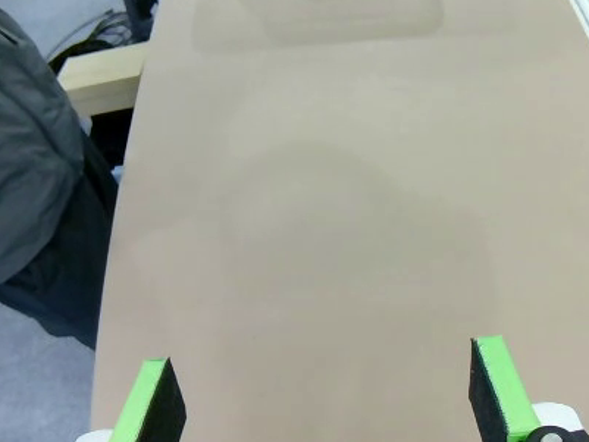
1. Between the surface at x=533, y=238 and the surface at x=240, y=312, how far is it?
Roughly 29.7 cm in a straight line.
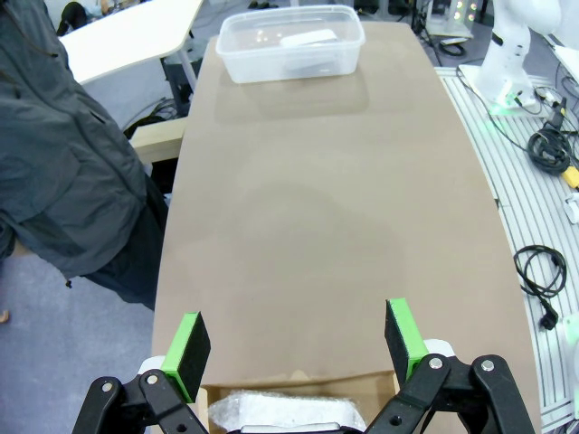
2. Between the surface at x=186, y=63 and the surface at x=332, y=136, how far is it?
Roughly 90.2 cm in a straight line.
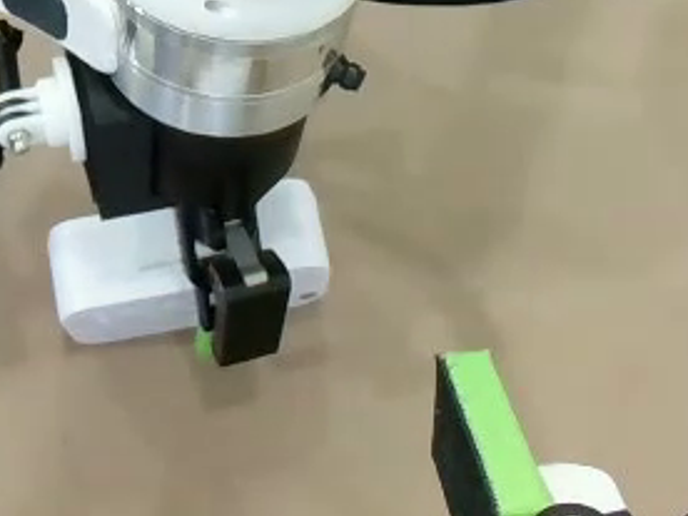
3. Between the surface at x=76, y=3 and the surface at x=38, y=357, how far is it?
Roughly 25.3 cm in a straight line.
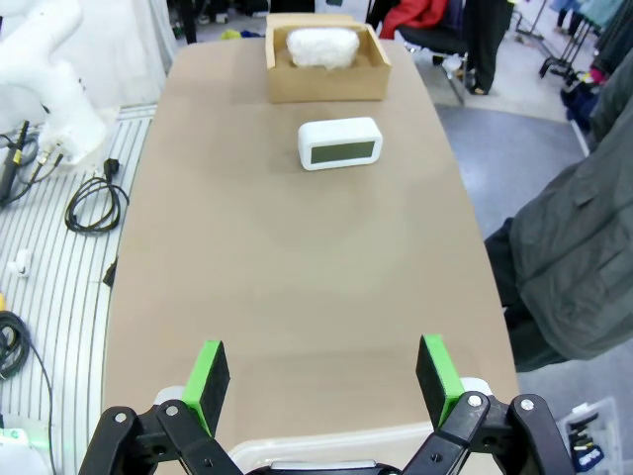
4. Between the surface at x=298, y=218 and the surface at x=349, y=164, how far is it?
Roughly 14.0 cm in a straight line.
